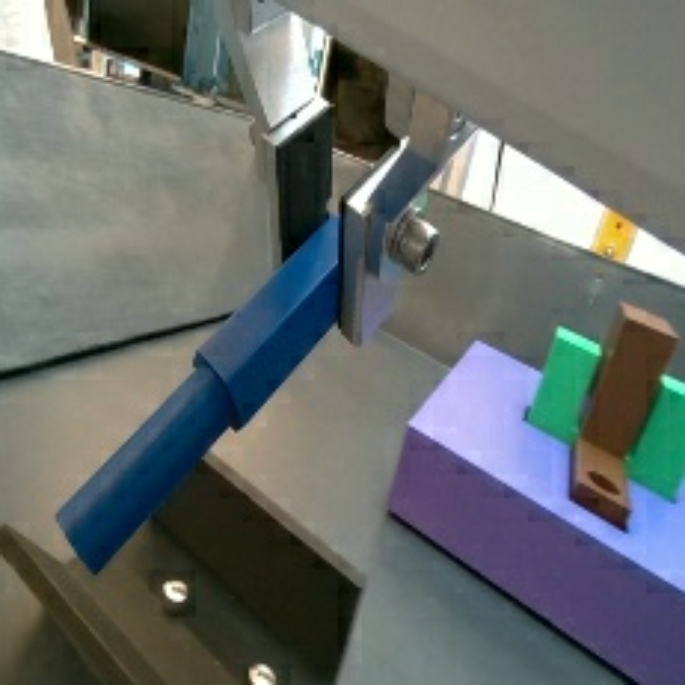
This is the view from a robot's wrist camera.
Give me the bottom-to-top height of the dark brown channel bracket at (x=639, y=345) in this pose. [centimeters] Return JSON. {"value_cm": 13.4}
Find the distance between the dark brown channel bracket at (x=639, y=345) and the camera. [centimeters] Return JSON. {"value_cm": 30.0}
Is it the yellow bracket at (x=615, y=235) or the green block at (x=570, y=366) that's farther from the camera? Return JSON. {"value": "yellow bracket"}
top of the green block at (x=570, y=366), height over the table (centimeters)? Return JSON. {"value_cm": 10.8}
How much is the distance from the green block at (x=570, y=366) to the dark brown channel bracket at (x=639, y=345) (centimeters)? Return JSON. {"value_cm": 4.4}
